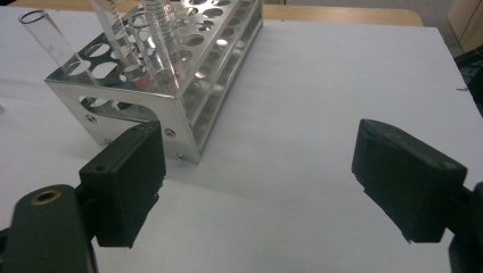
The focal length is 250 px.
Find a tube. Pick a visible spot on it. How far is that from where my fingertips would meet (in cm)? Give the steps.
Where the fingertips would meet: at (260, 150), depth ≈ 11.2 cm
Tube: at (35, 19), depth ≈ 14.4 cm
Forward = object depth - fingertip depth = 14.4 - 11.2 = 3.2 cm
Right of the fingertips ≈ -12.9 cm
Down from the fingertips ≈ -7.5 cm
Distance = √(forward² + right² + down²) = √(3.2² + (-12.9)² + (-7.5)²) = 15.3 cm
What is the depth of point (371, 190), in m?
0.089
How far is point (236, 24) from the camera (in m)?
0.267
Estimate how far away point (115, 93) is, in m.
0.163
